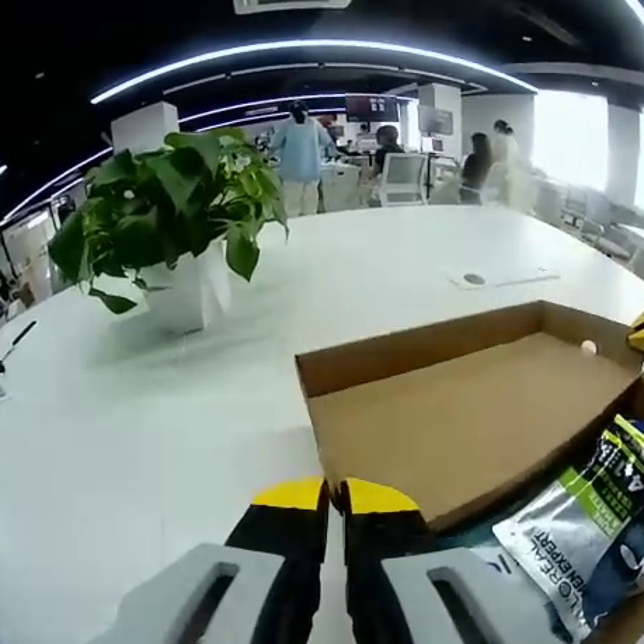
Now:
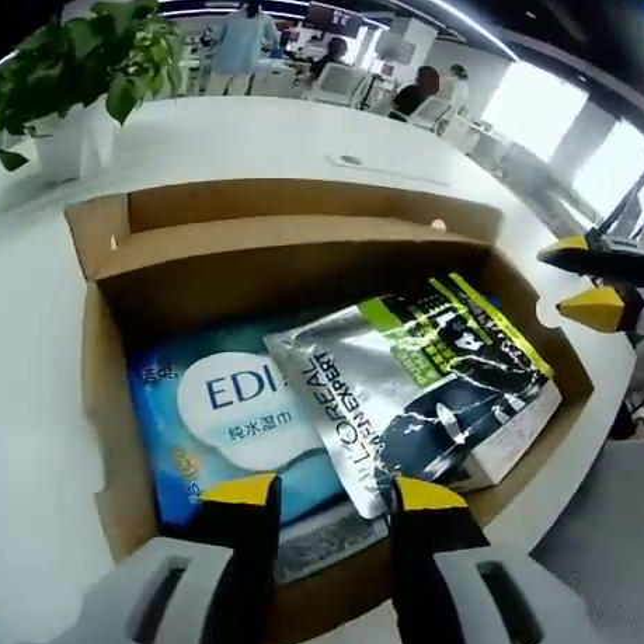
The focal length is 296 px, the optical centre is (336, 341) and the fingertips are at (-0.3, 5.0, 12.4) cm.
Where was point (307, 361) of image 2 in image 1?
[530, 541]
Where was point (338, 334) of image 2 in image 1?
[549, 511]
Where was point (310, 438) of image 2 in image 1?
[538, 600]
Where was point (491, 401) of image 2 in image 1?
out of view
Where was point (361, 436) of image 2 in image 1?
[573, 588]
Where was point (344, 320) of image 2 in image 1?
[552, 497]
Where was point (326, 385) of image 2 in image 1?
[546, 557]
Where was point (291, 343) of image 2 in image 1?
[515, 529]
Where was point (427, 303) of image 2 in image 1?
[604, 458]
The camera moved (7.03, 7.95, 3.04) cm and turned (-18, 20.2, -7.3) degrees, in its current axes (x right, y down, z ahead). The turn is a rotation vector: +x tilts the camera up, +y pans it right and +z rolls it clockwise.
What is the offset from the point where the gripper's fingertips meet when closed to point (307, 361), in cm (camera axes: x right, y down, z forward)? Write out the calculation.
Match in image 1: (530, 541)
Lens distortion: too large to triangulate
Depth ≈ 16.4 cm
Right of the camera = (x − centre x) × depth ÷ focal length = (307 − 336) × 16.4 ÷ 296 = -1.6 cm
Down from the camera = (y − centre y) × depth ÷ focal length = (361 − 341) × 16.4 ÷ 296 = 1.1 cm
Offset = (right, down, depth) − fingertips = (-1.6, 1.1, 16.4) − (-0.3, 5.0, 12.4) = (-1.3, -3.9, 4.0) cm
Would closing now pinch that exact spot? no
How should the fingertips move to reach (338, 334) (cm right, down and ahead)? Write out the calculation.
Match in image 1: (549, 511)
Lens distortion: too large to triangulate
Depth ≈ 17.5 cm
Right of the camera = (x − centre x) × depth ÷ focal length = (338 − 336) × 17.5 ÷ 296 = 0.1 cm
Down from the camera = (y − centre y) × depth ÷ focal length = (334 − 341) × 17.5 ÷ 296 = -0.4 cm
Offset = (right, down, depth) − fingertips = (0.1, -0.4, 17.5) − (-0.3, 5.0, 12.4) = (0.4, -5.4, 5.1) cm
Would closing now pinch that exact spot? no
